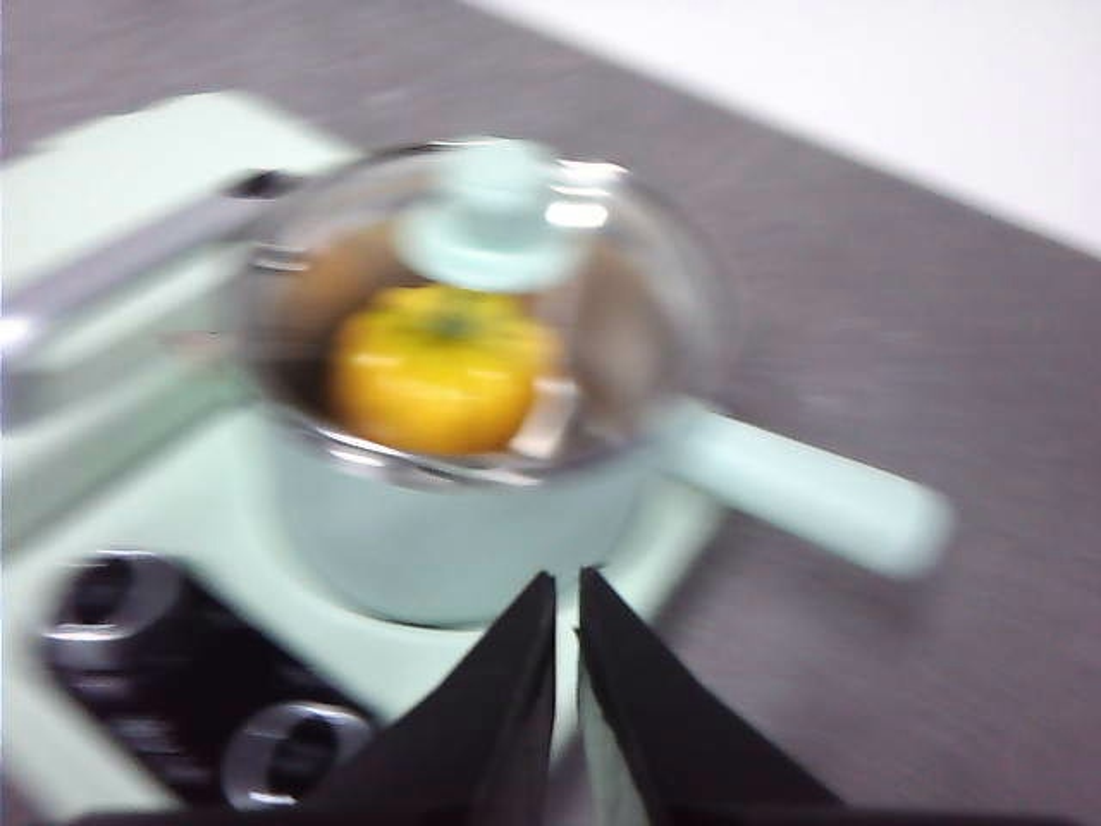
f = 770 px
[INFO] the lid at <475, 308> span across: 99 mm
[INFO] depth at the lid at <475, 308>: 290 mm
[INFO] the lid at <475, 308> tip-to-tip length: 151 mm
